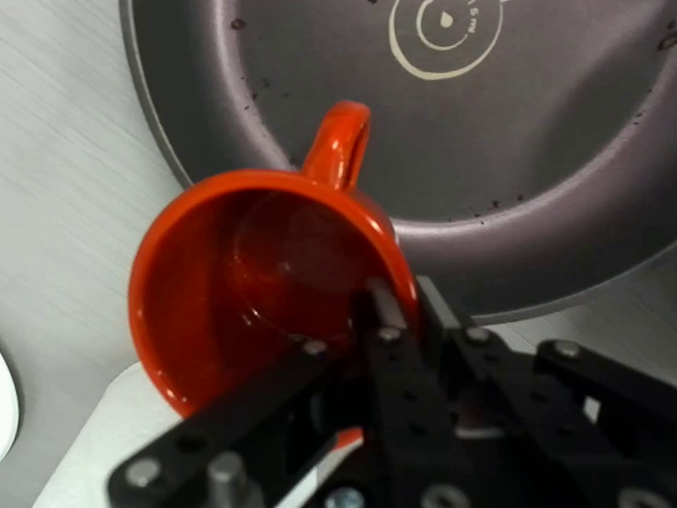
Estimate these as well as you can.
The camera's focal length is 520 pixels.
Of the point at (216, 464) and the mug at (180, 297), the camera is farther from the mug at (180, 297).
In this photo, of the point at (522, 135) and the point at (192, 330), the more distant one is the point at (522, 135).
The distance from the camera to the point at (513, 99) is 28.4 centimetres.
